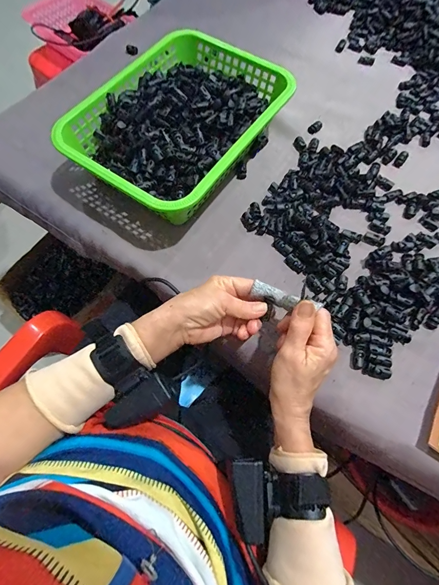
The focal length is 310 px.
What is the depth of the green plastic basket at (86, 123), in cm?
45.7
